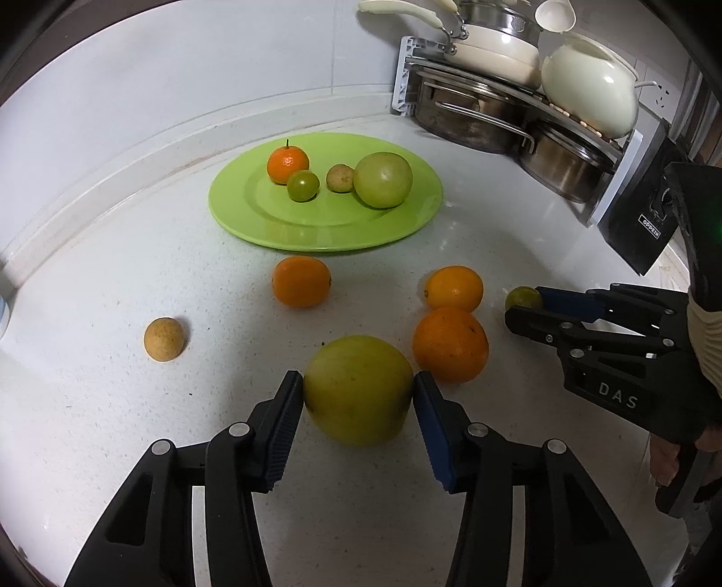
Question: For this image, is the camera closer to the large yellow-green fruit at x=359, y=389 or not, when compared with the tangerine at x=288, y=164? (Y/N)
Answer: Y

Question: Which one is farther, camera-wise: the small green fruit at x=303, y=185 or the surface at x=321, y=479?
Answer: The small green fruit at x=303, y=185

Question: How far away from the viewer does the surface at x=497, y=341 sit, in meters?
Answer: About 0.167 m

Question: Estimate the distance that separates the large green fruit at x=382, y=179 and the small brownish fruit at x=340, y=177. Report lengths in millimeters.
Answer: About 44 mm

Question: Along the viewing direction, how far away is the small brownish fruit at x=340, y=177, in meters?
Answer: About 0.223 m

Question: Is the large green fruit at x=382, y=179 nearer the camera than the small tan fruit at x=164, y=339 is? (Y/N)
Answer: N

